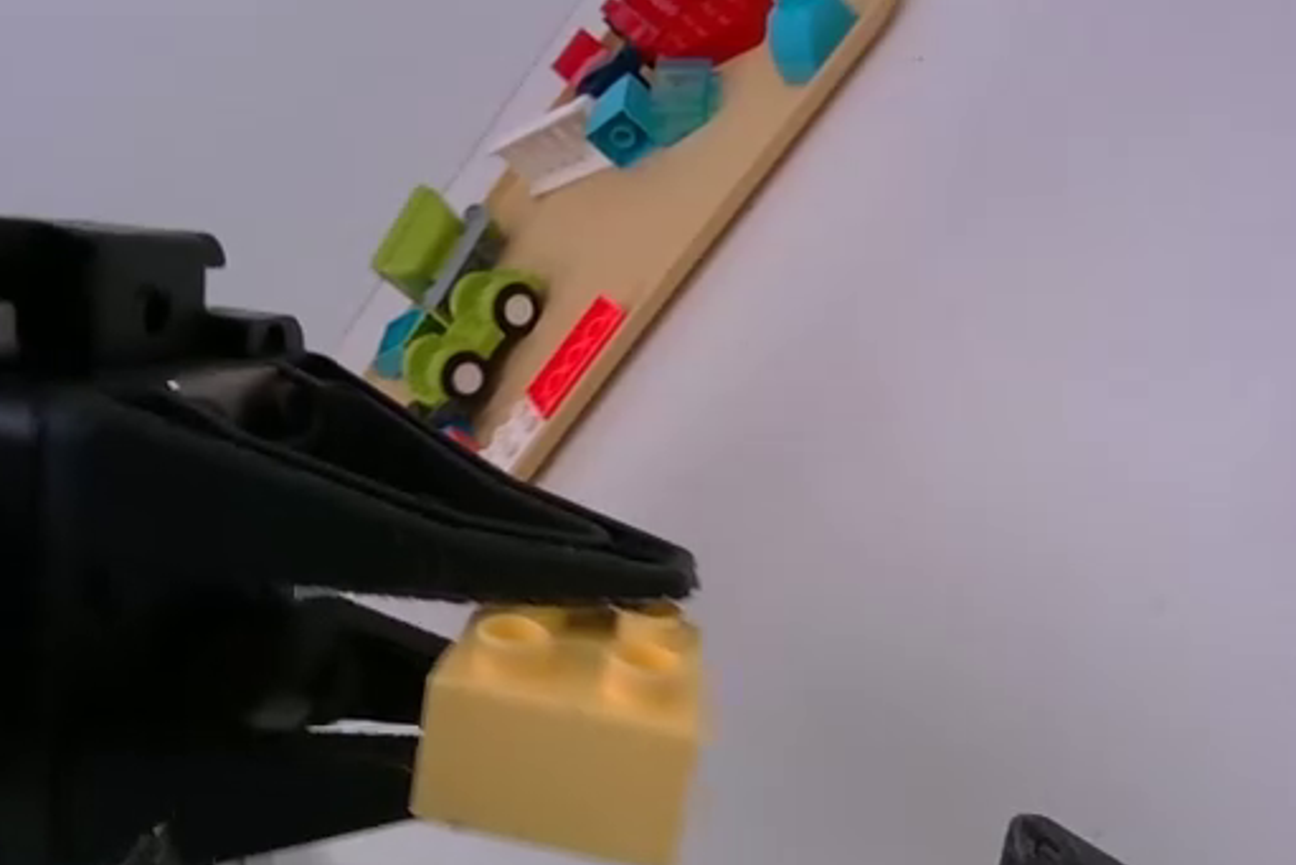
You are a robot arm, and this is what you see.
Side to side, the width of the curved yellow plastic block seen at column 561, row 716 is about three centimetres.
